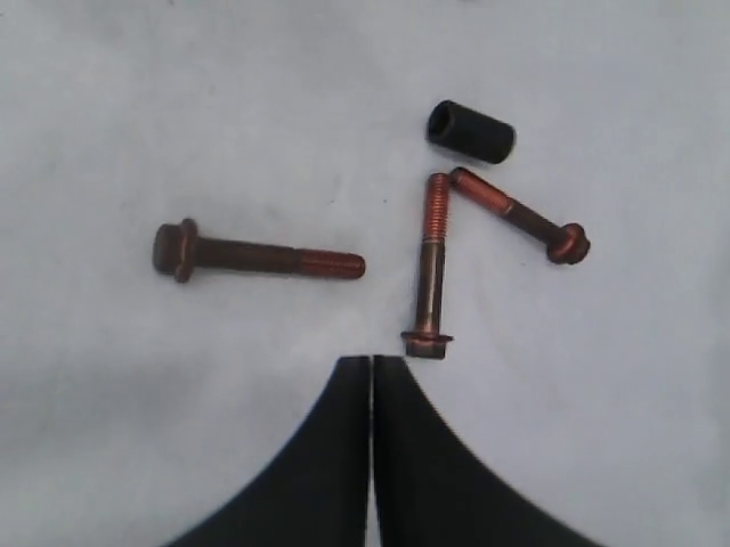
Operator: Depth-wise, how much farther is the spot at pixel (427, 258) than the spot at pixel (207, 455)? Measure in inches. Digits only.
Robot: 1.3
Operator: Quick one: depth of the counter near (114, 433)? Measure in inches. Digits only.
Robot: 6.8
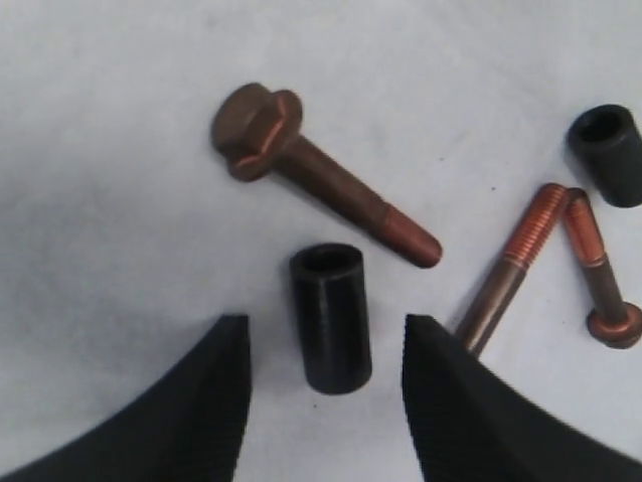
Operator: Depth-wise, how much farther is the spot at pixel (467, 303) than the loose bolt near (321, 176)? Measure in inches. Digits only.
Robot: 2.1
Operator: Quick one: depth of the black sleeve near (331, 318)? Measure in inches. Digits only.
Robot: 4.4
